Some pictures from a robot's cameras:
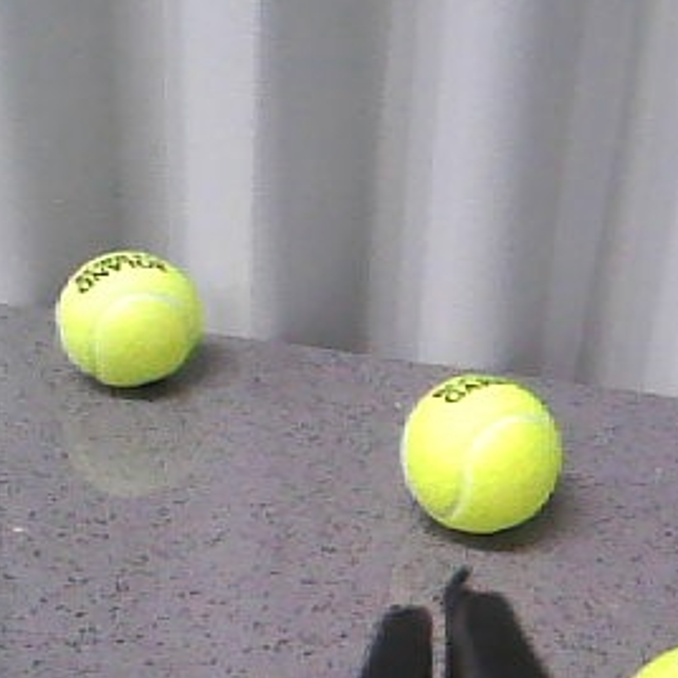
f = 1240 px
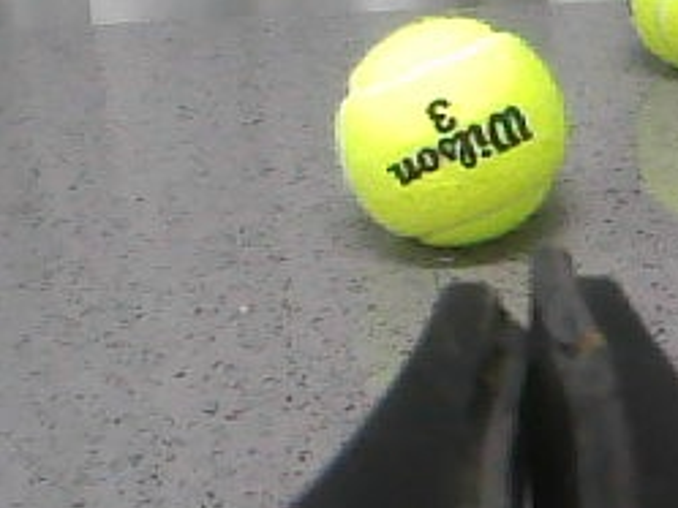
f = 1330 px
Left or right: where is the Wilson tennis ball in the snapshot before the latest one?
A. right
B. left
B.
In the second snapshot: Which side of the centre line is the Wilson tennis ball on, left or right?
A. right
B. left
A.
